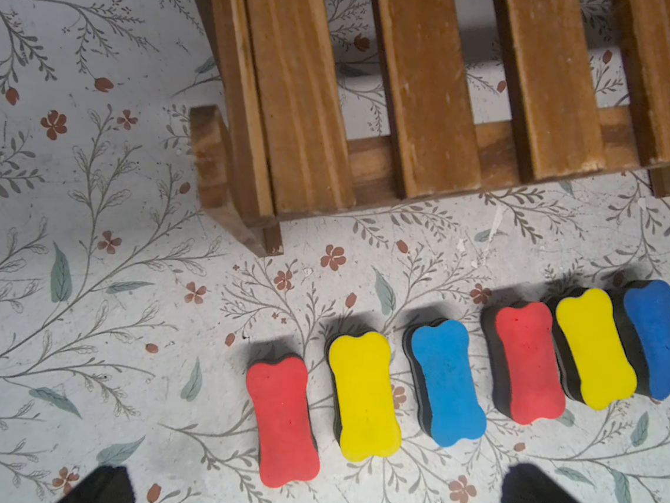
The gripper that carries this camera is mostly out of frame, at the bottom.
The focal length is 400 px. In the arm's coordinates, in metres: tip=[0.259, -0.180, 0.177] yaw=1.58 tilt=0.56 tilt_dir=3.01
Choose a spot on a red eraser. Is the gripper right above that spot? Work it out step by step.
Red eraser: pixel (277, 382)
Spot straight below the gripper: (289, 371)
Error right in the picture ~ -0.007 m
Error up in the picture ~ -0.006 m
Picture right, in the arm's axes = (cos(yaw), sin(yaw)) = (cos(1.58), sin(1.58)) = (-0.009, 1.000)
Picture up, in the arm's axes = (-sin(yaw), cos(yaw)) = (-1.000, -0.009)
Move = error right * picture right + error up * picture up = -0.007 * (-0.009, 1.000) + (-0.006) * (-1.000, -0.009) = (0.006, -0.007) m
New position = tip + move = (0.259, -0.180) + (0.006, -0.007) = (0.265, -0.187) m
Distance to move = sqrt(0.006**2 + (-0.007)**2) = 0.009 m
Lined up (within 0.02 m)? 0.009 < 0.02, so yes
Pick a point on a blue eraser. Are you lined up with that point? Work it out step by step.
Blue eraser: pixel (453, 419)
Spot straight below the gripper: (289, 371)
Error right in the picture ~ 0.101 m
Error up in the picture ~ -0.028 m
Picture right, in the arm's axes = (cos(yaw), sin(yaw)) = (cos(1.58), sin(1.58)) = (-0.009, 1.000)
Picture up, in the arm's axes = (-sin(yaw), cos(yaw)) = (-1.000, -0.009)
Move = error right * picture right + error up * picture up = 0.101 * (-0.009, 1.000) + (-0.028) * (-1.000, -0.009) = (0.027, 0.101) m
New position = tip + move = (0.259, -0.180) + (0.027, 0.101) = (0.286, -0.079) m
Distance to move = sqrt(0.027**2 + 0.101**2) = 0.105 m
Lined up (within 0.02 m)? 0.105 >= 0.02, so no
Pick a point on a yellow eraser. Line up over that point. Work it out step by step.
Yellow eraser: pixel (367, 429)
Spot straight below the gripper: (289, 371)
Error right in the picture ~ 0.047 m
Error up in the picture ~ -0.032 m
Picture right, in the arm's axes = (cos(yaw), sin(yaw)) = (cos(1.58), sin(1.58)) = (-0.009, 1.000)
Picture up, in the arm's axes = (-sin(yaw), cos(yaw)) = (-1.000, -0.009)
Move = error right * picture right + error up * picture up = 0.047 * (-0.009, 1.000) + (-0.032) * (-1.000, -0.009) = (0.032, 0.047) m
New position = tip + move = (0.259, -0.180) + (0.032, 0.047) = (0.291, -0.133) m
Distance to move = sqrt(0.032**2 + 0.047**2) = 0.057 m
Lined up already (within 0.02 m)? 0.057 >= 0.02, so no
